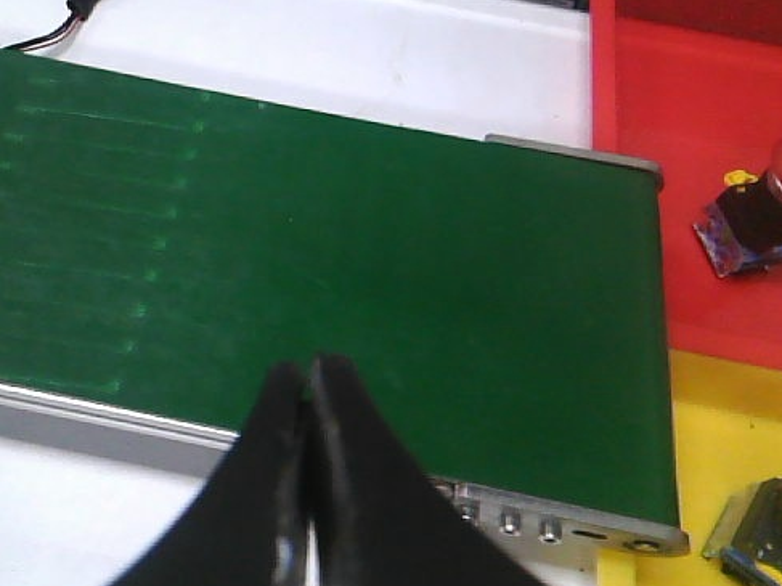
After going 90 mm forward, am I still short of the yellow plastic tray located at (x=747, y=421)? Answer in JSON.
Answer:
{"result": true}
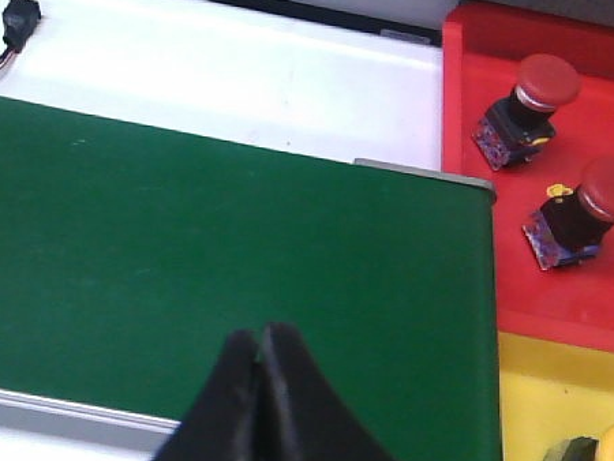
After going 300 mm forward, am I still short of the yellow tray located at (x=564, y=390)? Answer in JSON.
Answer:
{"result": false}
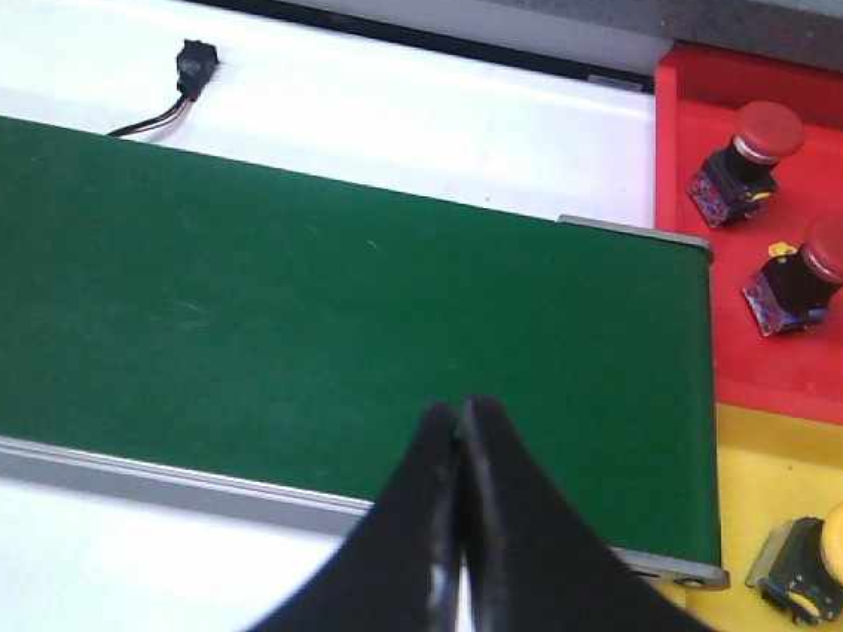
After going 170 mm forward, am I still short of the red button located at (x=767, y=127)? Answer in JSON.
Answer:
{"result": true}
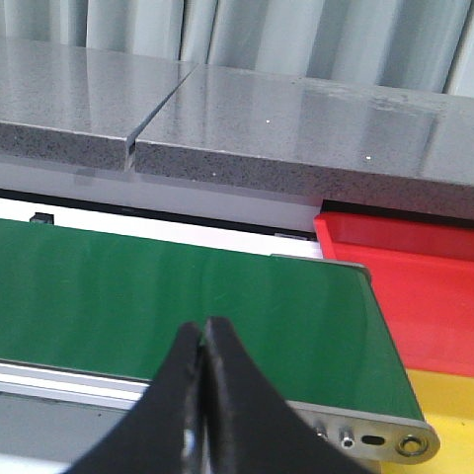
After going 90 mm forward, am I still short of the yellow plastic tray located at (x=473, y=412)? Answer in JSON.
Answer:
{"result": true}
